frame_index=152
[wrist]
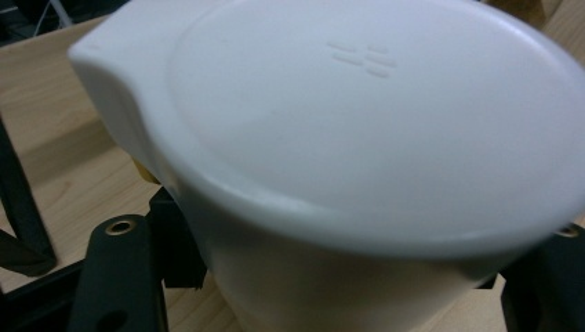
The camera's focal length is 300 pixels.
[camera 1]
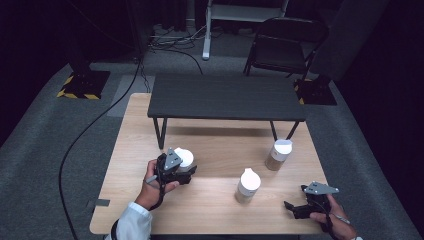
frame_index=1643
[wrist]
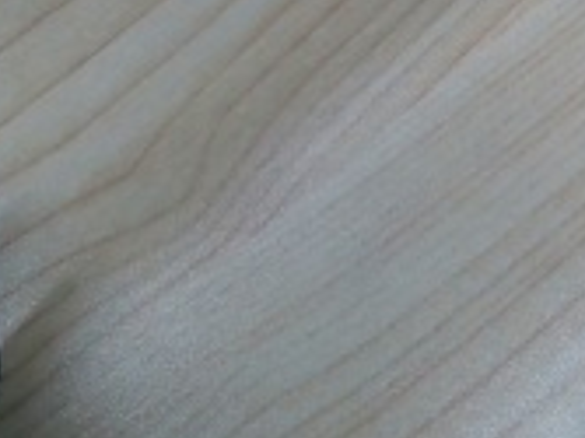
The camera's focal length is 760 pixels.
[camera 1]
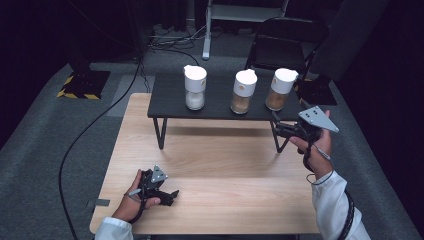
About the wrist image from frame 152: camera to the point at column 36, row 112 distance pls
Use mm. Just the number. 221
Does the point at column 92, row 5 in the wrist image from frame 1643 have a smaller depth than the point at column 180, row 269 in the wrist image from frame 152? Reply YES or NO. NO
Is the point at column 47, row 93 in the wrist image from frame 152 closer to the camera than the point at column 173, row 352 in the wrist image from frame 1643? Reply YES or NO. NO
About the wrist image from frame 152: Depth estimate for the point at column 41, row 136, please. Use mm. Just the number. 206
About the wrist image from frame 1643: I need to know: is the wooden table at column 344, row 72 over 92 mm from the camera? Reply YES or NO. YES
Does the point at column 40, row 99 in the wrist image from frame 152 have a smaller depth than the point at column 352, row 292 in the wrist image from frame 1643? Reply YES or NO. NO
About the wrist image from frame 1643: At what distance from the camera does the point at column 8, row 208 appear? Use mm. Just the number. 117
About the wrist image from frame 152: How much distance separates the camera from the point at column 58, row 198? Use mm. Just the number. 175
